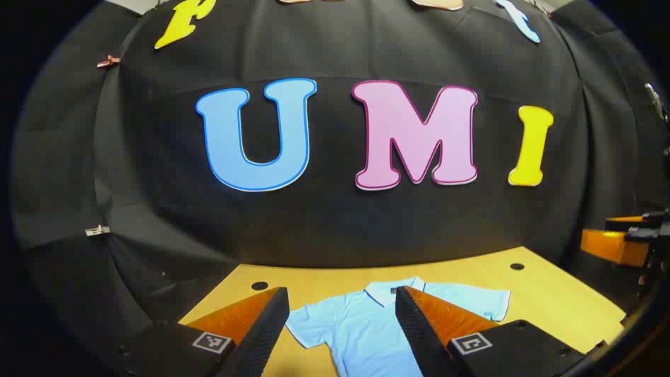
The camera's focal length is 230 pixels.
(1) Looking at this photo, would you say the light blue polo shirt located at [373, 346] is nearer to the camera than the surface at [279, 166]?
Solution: yep
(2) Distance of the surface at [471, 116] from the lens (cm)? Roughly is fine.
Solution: approx. 50 centimeters
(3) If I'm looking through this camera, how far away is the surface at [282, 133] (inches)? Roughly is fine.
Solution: approx. 21 inches
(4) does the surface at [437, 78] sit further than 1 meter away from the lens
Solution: nope
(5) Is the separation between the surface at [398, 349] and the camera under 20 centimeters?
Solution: nope
